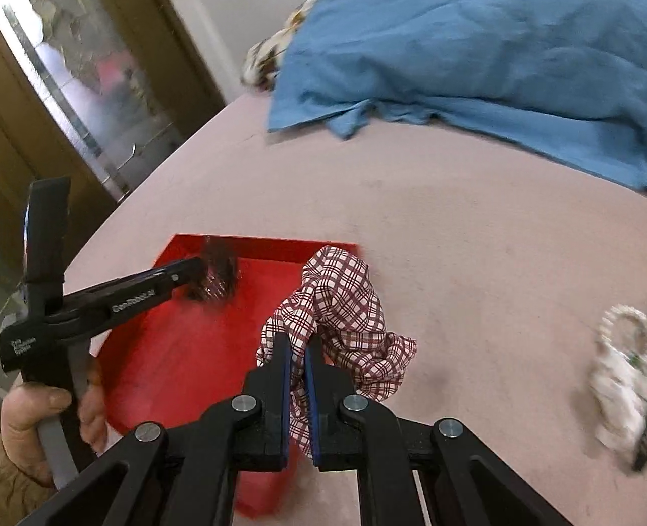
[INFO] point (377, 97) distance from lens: 46.6 cm.
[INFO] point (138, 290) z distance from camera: 16.2 cm.
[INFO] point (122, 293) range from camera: 15.1 cm.
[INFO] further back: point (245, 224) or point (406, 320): Point (245, 224).
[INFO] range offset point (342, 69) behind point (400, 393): 24.8 cm.
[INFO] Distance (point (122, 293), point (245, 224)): 24.6 cm.
